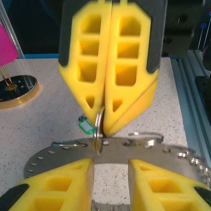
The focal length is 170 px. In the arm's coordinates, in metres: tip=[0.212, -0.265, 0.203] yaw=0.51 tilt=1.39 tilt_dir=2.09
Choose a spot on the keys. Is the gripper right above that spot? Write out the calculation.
Keys: at (85, 126)
Where the gripper would land: (110, 168)
Offset right in the picture ≈ -0.077 m
Offset up in the picture ≈ 0.225 m
Picture right, in the arm's axes = (cos(yaw), sin(yaw)) = (cos(0.51), sin(0.51)) = (0.873, 0.488)
Picture up, in the arm's axes = (-sin(yaw), cos(yaw)) = (-0.488, 0.873)
Move = offset right * picture right + offset up * picture up = -0.077 * (0.873, 0.488) + 0.225 * (-0.488, 0.873) = (-0.177, 0.159) m
Target = tip + move = (0.212, -0.265) + (-0.177, 0.159) = (0.035, -0.106) m
Length of the move = sqrt((-0.177)^2 + 0.159^2) = 0.238 m
Lined up (within 0.02 m)? 0.238 >= 0.02, so no
